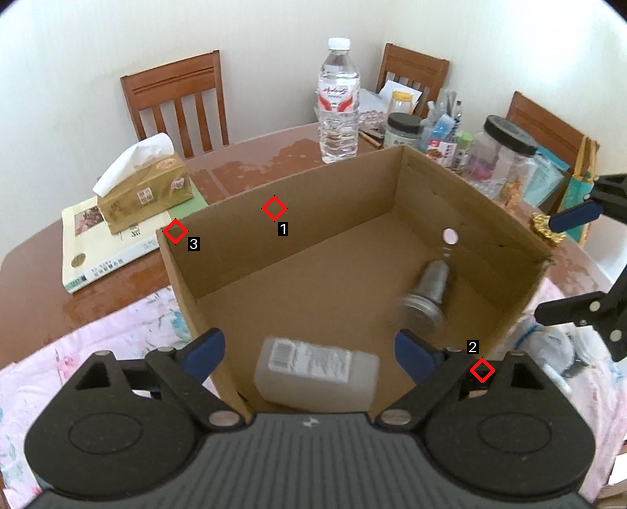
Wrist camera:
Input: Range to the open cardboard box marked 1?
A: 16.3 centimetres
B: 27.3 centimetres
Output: B
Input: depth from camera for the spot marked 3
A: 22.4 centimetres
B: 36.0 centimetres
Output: A
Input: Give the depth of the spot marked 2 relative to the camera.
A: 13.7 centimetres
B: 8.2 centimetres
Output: B
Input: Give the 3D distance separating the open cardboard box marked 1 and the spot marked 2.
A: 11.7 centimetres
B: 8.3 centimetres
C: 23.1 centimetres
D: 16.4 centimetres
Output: C
